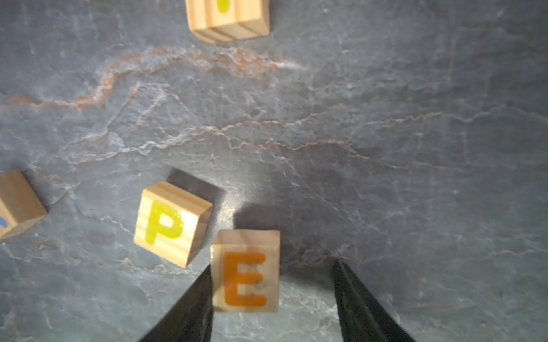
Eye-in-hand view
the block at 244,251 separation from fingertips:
2.7 cm.
